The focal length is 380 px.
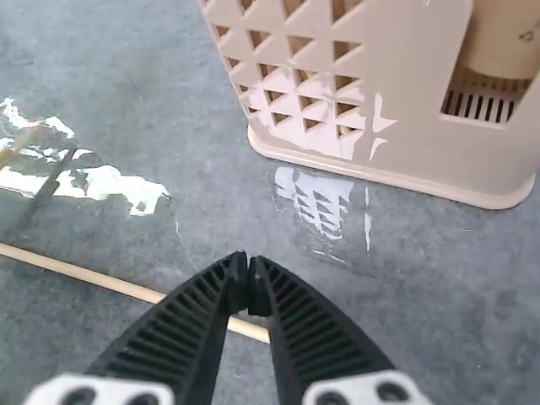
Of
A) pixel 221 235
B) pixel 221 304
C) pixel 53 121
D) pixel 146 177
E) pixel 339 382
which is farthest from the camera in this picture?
pixel 53 121

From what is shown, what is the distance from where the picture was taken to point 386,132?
0.159m

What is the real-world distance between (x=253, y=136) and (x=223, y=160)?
0.074 feet

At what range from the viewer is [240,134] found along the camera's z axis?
0.223 metres

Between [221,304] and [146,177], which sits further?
[146,177]

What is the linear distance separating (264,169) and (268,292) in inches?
4.36

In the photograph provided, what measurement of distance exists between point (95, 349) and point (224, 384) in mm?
66

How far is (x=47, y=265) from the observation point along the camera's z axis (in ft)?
0.674

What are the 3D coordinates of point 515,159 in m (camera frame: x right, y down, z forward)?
(0.091, -0.017, 0.146)

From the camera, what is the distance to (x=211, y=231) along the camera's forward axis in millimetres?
199

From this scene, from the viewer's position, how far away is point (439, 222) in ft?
0.593

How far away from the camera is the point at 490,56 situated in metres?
0.115

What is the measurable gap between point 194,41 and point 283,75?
144mm

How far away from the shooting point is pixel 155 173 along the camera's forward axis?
22.2 cm

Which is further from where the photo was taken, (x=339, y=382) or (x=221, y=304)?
(x=221, y=304)

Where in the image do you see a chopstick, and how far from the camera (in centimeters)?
(84, 273), 19.9 centimeters

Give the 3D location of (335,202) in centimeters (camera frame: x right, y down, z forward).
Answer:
(2.9, 0.0, 19.4)

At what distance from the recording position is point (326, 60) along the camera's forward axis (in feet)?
0.440

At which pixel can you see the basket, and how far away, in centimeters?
(364, 94), 14.2 centimeters
